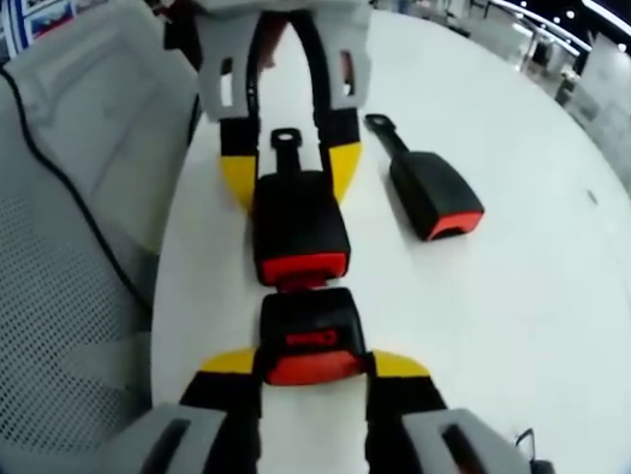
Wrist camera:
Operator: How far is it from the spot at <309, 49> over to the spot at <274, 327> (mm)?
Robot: 150 millimeters.
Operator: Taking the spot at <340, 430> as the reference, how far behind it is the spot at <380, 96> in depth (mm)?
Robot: 178 millimeters.
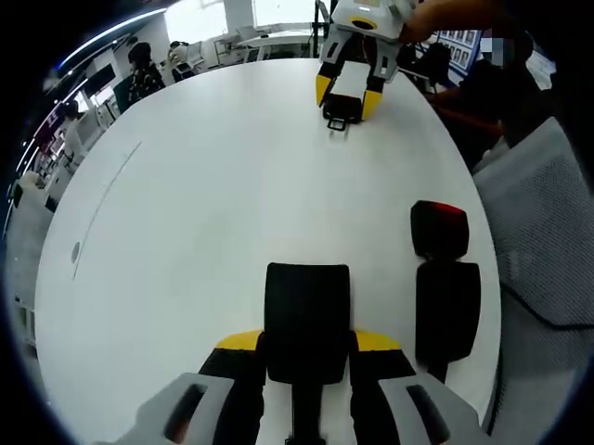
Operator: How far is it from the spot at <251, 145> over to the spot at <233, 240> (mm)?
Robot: 122 millimeters.
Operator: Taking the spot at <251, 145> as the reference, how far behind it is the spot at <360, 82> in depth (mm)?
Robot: 96 millimeters.
